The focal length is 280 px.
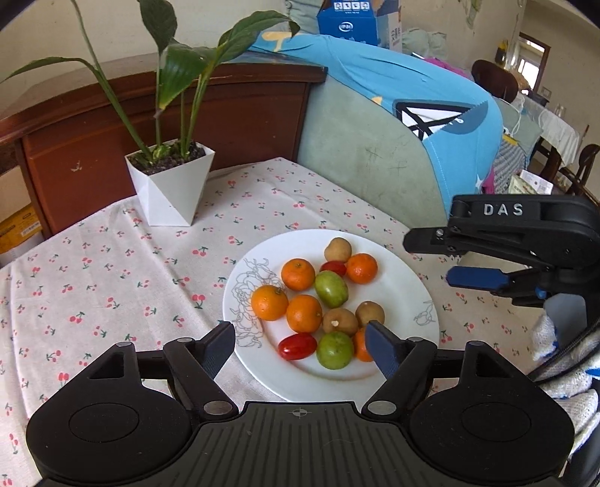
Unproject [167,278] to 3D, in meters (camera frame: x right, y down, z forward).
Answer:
(-0.133, 0.020, 0.254)

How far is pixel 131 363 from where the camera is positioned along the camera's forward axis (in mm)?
74

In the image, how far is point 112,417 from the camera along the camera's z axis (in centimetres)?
4.7

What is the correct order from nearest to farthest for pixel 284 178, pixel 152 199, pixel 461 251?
pixel 461 251 → pixel 152 199 → pixel 284 178

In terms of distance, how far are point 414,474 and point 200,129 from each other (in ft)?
1.360

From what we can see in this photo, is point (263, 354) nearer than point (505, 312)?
Yes

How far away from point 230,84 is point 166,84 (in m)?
0.256

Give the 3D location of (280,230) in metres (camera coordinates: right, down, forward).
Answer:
(-0.026, -0.034, 0.340)

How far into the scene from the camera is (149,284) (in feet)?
0.806

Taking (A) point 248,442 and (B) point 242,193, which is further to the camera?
(B) point 242,193

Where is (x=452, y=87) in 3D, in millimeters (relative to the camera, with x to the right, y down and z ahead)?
(202, -229, 281)

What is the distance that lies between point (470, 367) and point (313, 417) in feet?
0.170

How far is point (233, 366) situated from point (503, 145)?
57.38 inches

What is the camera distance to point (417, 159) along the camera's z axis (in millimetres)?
365

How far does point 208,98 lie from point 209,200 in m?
0.144

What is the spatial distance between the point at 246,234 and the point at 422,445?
0.303 m

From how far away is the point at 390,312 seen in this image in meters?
0.266

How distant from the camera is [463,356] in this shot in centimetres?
8.2

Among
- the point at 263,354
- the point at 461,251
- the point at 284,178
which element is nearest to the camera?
the point at 461,251

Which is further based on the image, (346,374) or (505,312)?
(505,312)

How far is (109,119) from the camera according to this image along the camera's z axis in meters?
0.239

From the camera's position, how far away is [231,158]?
0.419 meters

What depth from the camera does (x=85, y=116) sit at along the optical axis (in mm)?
212
